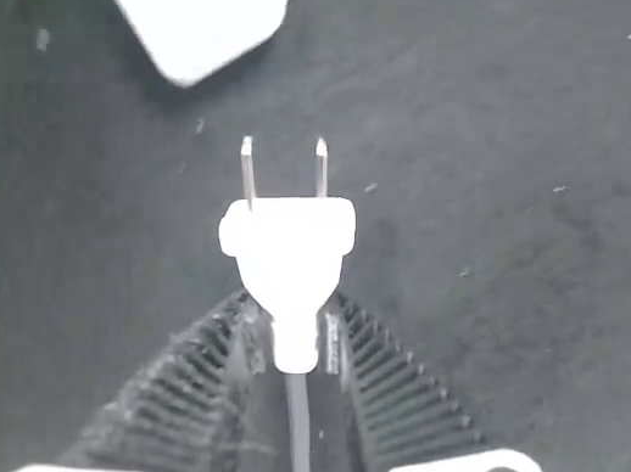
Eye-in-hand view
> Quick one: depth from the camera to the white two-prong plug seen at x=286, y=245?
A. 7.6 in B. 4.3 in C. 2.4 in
B. 4.3 in
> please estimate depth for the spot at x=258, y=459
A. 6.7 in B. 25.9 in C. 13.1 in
A. 6.7 in
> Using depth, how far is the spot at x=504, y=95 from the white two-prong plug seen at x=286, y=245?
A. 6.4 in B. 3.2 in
B. 3.2 in
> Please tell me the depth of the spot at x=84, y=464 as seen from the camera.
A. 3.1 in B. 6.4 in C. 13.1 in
A. 3.1 in
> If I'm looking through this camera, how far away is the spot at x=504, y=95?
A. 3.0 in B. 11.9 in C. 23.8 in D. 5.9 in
D. 5.9 in
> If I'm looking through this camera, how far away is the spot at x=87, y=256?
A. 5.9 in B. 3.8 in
A. 5.9 in
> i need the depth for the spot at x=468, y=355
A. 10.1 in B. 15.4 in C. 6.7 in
C. 6.7 in
